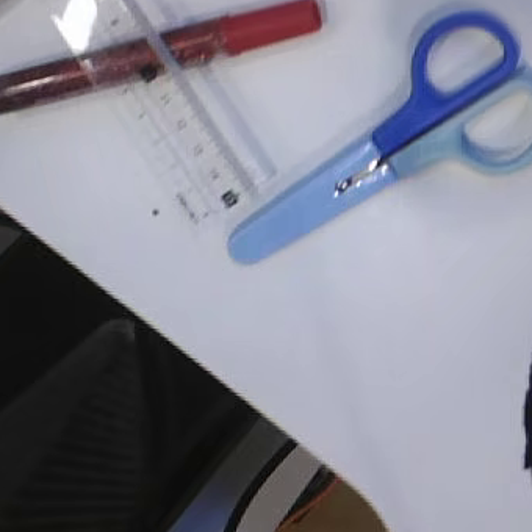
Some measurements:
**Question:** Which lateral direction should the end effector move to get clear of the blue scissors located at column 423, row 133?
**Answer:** left

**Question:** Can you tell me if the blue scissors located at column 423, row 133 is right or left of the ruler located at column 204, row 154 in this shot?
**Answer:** right

